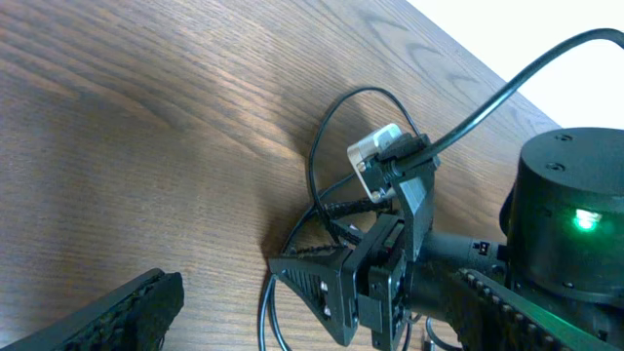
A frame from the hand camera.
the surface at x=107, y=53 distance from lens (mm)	233
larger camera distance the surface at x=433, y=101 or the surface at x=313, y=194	surface at x=433, y=101
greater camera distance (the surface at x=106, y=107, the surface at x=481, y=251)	surface at x=106, y=107
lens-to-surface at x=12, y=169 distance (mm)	186
